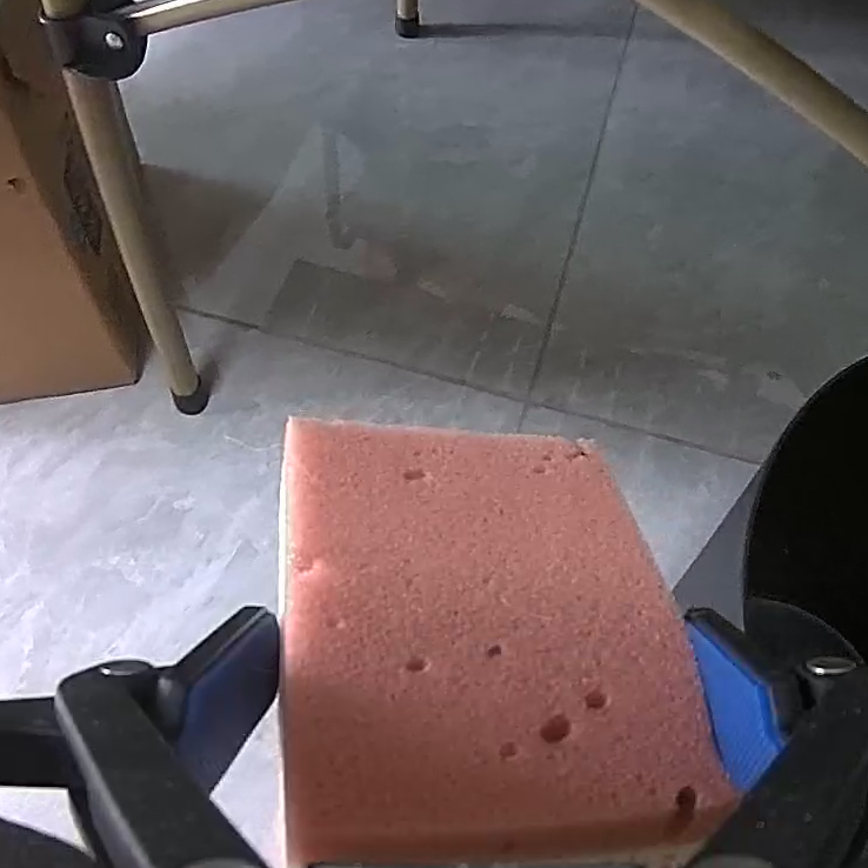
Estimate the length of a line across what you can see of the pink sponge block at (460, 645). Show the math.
Real span ≈ 6.1 cm
Edges: (284, 645), (688, 646)
Span in the image = √((688 − 284)² + (646 − 645)²) = 404 px
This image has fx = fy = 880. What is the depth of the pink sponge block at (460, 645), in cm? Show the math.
Distance from the camera = focal length × real span / span in the image = 880 × 6.1 / 404 = 13.3 cm
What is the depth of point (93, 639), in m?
0.50
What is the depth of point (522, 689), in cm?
11.9
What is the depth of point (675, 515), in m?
0.56
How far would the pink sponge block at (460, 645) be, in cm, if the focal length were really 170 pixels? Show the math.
Distance from the camera = focal length × real span / span in the image = 170 × 6.1 / 404 = 2.6 cm
